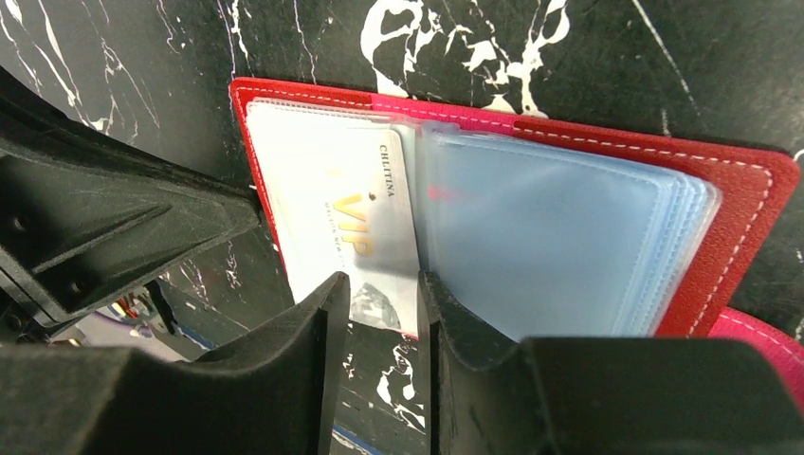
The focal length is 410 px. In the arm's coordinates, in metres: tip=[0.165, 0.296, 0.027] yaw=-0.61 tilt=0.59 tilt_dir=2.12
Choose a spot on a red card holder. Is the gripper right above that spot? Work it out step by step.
Red card holder: at (755, 174)
Where the gripper would land: (391, 269)
Offset right in the image ≈ 0.087 m
Offset up in the image ≈ 0.062 m
Image right, in the arm's axes = (cos(yaw), sin(yaw)) = (cos(-0.61), sin(-0.61)) = (0.820, -0.573)
Image up, in the arm's axes = (-sin(yaw), cos(yaw)) = (0.573, 0.820)
Move = offset right × image right + offset up × image up = 0.087 × (0.820, -0.573) + 0.062 × (0.573, 0.820) = (0.107, 0.001) m
Target = tip + move = (0.165, 0.296) + (0.107, 0.001) = (0.272, 0.297) m
Length of the move = √(0.107² + 0.001²) = 0.107 m
Lined up (within 0.02 m)? 0.107 ≥ 0.02, so no
